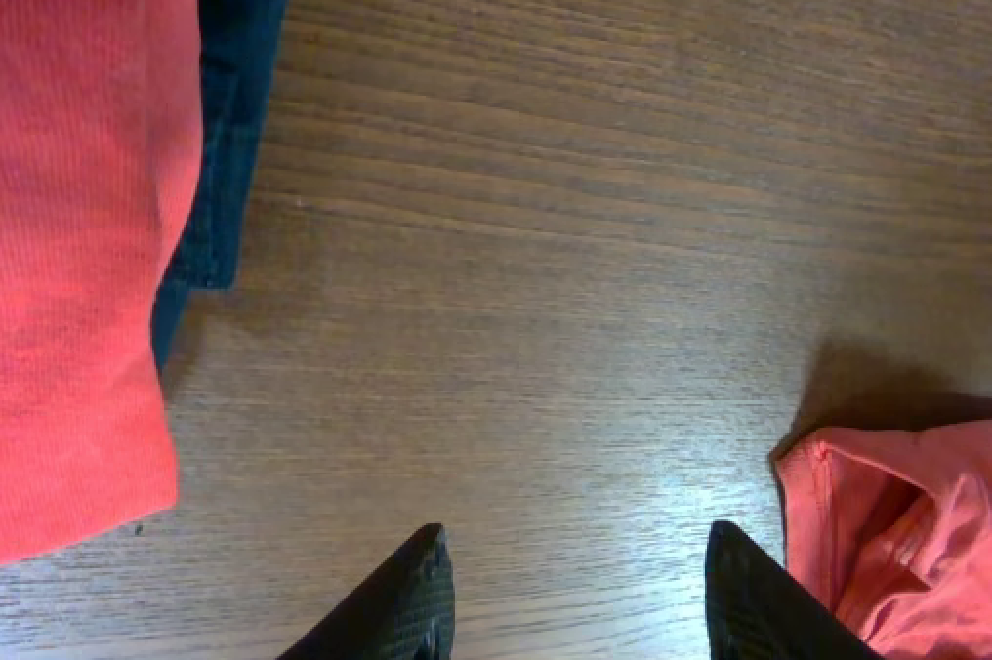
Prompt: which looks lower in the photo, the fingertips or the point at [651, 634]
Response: The point at [651, 634]

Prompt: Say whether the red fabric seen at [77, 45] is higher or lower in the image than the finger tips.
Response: Higher

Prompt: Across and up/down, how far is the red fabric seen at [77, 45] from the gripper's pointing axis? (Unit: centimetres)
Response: Left: 6.5 centimetres, up: 7.0 centimetres

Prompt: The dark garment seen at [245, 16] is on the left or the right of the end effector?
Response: Left

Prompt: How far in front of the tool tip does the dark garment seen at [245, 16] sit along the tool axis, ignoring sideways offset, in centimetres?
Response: 7.5 centimetres

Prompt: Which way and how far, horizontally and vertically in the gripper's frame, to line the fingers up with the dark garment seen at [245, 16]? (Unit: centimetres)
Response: Left: 6.9 centimetres, up: 7.4 centimetres

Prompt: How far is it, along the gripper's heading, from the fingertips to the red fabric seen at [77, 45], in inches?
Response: 0.8 inches

